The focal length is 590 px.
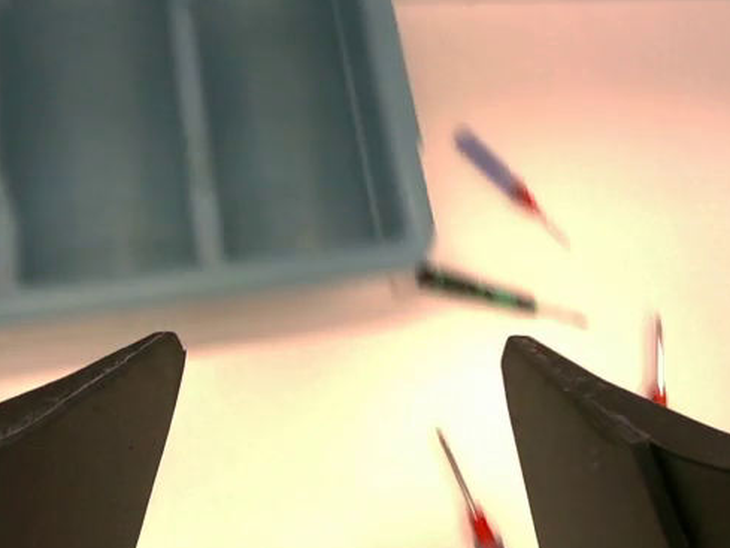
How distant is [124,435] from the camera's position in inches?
4.53

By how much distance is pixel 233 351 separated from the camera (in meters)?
0.404

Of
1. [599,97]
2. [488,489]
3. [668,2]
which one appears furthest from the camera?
[668,2]

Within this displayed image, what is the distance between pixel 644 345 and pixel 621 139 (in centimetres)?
18.4

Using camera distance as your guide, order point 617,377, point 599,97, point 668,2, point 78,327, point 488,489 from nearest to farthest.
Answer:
point 78,327 < point 488,489 < point 617,377 < point 599,97 < point 668,2

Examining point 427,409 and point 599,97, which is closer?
point 427,409

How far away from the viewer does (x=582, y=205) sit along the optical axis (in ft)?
1.617

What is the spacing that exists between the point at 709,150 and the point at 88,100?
52.6 cm

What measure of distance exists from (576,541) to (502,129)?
17.20 inches

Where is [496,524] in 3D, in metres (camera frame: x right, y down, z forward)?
(0.093, 0.178, 0.411)

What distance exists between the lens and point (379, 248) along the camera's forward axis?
1.141ft

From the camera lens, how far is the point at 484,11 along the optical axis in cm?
52.4

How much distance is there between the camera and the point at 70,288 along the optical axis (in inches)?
12.06

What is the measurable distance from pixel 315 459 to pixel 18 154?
276 millimetres

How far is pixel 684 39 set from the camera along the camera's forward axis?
565 mm

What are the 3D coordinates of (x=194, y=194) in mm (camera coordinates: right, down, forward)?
(-107, -50, 368)

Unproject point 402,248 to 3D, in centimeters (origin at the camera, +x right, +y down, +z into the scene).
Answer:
(2.2, -1.5, 35.0)

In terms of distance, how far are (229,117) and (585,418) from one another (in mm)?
375

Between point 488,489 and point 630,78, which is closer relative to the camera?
point 488,489

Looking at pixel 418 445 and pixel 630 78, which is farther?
pixel 630 78

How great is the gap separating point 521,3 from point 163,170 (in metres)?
0.359

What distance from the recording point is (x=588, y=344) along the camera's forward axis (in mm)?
461

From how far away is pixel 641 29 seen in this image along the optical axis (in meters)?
0.557
